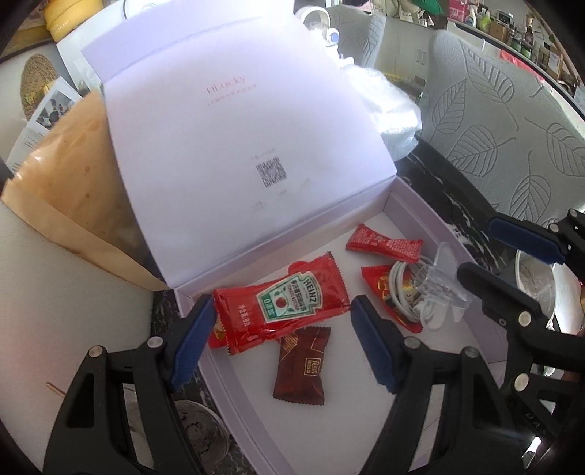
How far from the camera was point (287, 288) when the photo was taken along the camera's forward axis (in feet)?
0.384

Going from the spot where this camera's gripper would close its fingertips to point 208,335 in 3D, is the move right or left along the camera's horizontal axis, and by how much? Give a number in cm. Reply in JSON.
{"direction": "left", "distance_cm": 3.7}

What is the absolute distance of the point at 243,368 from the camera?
0.170m

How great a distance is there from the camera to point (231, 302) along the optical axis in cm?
11.0

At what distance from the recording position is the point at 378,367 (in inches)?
2.78

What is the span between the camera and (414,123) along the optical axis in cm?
19.1

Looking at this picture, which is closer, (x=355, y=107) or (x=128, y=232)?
(x=355, y=107)

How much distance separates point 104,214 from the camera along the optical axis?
0.546 feet

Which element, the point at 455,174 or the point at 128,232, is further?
the point at 455,174

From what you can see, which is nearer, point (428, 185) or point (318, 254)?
point (318, 254)

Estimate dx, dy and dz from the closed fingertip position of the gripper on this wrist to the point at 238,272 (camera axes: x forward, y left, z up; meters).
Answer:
(0.054, 0.039, 0.003)

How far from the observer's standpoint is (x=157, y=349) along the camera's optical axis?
0.064m

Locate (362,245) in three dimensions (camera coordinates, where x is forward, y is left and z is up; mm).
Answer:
(203, -73, -10)

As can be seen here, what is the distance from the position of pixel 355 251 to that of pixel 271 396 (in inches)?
6.25

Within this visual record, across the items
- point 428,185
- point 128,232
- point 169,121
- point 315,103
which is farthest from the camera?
point 428,185

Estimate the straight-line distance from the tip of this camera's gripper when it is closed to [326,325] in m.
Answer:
0.078

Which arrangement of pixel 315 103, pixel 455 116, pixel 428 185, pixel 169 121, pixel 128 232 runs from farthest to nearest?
1. pixel 455 116
2. pixel 428 185
3. pixel 128 232
4. pixel 315 103
5. pixel 169 121

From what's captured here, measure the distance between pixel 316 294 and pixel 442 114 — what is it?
0.444m

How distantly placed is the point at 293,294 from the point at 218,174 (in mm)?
104

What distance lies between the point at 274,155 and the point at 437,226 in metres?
0.153

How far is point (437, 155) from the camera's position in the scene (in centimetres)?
28.1

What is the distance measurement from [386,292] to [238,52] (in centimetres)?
25.2

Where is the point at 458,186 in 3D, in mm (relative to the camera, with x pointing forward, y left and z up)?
(246, -249, 69)

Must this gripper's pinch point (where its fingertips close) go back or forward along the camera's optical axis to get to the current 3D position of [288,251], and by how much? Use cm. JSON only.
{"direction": "forward", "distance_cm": 6.7}

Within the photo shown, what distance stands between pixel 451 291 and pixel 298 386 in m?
0.143

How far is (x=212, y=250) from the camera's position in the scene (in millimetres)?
162

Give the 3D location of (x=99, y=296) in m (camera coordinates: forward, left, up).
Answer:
(0.151, 0.174, -0.058)
